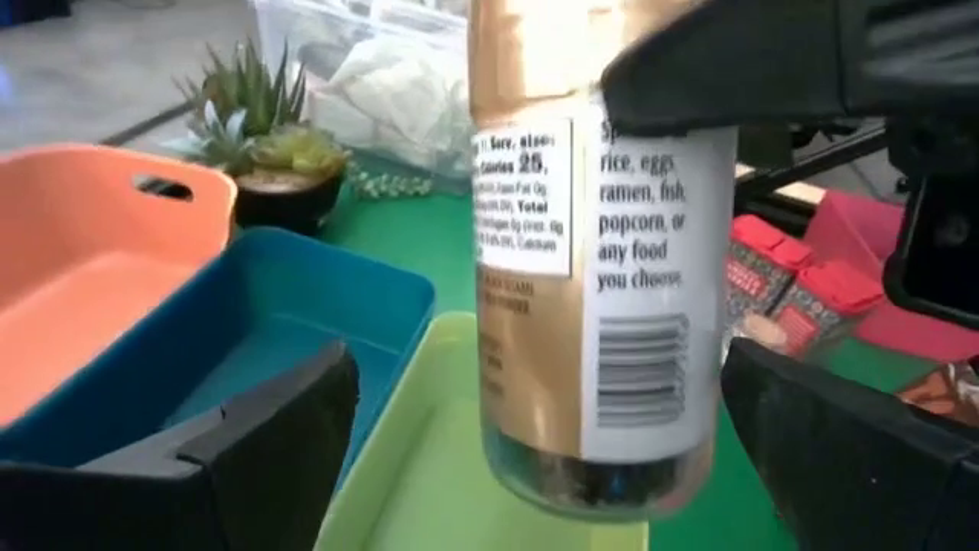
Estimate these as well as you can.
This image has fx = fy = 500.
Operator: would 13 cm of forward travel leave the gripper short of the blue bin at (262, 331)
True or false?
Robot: true
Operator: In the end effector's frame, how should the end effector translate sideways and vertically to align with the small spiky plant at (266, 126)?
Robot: left 18.1 cm, then up 3.8 cm
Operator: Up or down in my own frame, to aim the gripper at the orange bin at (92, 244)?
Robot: down
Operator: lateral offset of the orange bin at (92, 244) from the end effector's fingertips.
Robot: left 28.3 cm
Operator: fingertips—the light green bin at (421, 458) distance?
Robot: 19.7 cm
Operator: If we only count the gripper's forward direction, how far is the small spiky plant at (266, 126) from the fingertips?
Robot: 28.7 cm
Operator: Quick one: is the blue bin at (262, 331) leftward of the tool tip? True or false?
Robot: true
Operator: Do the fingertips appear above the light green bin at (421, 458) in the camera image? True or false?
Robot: true
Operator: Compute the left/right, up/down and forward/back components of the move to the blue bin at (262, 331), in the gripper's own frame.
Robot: left 16.4 cm, then down 8.7 cm, then forward 19.8 cm
